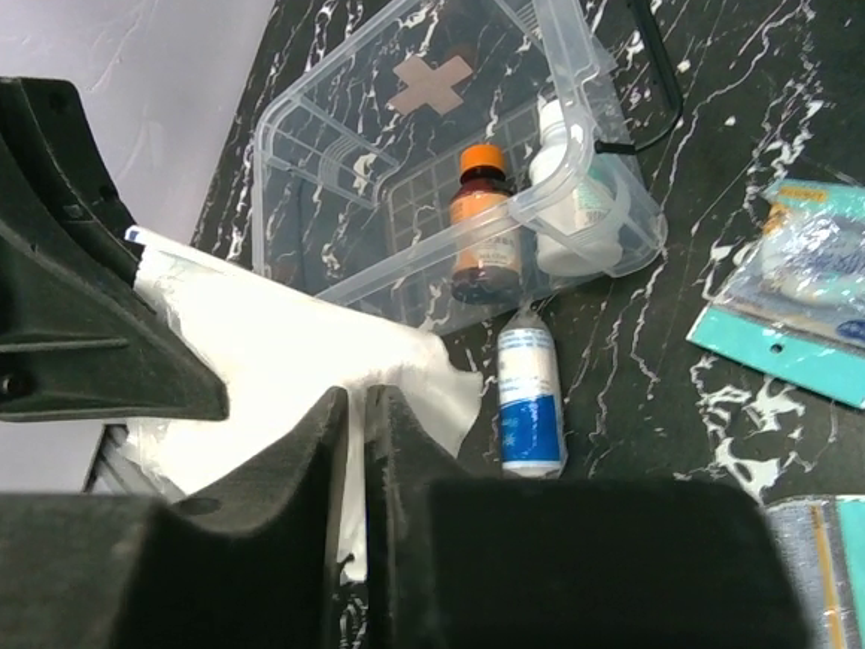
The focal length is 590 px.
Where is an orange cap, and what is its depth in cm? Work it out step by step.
Position in the image: (479, 155)
Edge pixels: (461, 158), (502, 157)
Size in pixels = √((502 - 461)² + (158 - 157)²) = 41 px
Physical size ≈ 2.7 cm
Distance = focal length × physical size / size in pixels = 590 × 2.7 / 41 = 38.9 cm
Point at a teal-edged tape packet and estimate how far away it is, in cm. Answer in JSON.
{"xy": [821, 367], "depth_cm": 25.3}
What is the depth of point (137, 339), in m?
0.172
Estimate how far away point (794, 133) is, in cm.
29.3
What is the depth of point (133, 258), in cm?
18.1
